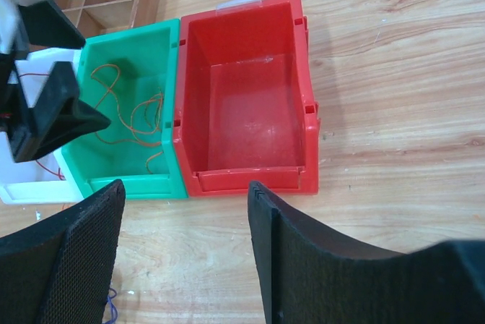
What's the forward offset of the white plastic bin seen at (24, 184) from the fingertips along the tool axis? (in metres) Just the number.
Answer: 0.118
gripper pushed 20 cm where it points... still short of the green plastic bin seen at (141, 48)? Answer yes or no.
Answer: yes
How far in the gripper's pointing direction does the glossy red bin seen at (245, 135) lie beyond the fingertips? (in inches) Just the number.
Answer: 5.8
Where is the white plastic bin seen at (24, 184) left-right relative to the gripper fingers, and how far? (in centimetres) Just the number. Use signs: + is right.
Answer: -19.7
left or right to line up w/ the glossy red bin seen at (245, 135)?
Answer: right
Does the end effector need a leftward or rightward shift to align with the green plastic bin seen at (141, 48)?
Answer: left
